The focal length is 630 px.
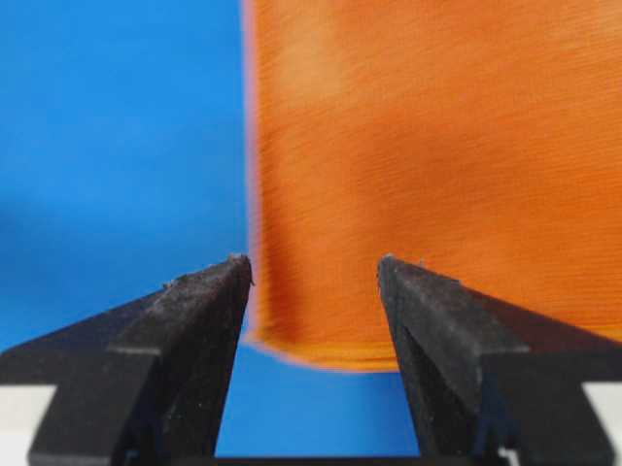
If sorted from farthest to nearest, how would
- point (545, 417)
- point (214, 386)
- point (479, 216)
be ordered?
1. point (479, 216)
2. point (214, 386)
3. point (545, 417)

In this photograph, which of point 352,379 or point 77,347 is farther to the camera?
point 352,379

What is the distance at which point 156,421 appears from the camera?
0.289 feet

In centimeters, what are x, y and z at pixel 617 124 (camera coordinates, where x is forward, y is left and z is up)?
(20.3, -10.0, 3.8)

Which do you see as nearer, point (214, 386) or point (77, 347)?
point (77, 347)

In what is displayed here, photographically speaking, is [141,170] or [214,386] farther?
[141,170]

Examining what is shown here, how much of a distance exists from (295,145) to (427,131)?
47 mm

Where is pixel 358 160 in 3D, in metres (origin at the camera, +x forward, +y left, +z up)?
(0.223, -0.018, 0.029)

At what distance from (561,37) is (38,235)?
206mm

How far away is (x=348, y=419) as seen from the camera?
0.209 m

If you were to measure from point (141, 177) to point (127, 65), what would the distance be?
0.048m

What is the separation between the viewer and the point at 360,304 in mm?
214

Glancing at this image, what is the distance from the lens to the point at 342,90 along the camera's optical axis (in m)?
0.229

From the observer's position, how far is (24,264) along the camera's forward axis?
248 mm

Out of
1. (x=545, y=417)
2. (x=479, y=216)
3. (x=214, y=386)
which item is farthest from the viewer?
(x=479, y=216)

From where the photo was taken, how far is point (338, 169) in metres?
0.224

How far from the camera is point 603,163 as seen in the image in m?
0.202

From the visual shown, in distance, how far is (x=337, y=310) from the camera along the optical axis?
0.707ft

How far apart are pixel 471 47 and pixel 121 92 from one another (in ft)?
0.441

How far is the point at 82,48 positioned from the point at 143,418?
0.218 meters

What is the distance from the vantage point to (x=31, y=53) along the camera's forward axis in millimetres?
266

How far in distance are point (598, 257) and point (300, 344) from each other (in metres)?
0.100

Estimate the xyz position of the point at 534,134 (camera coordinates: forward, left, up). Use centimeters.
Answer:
(20.9, -7.5, 3.6)
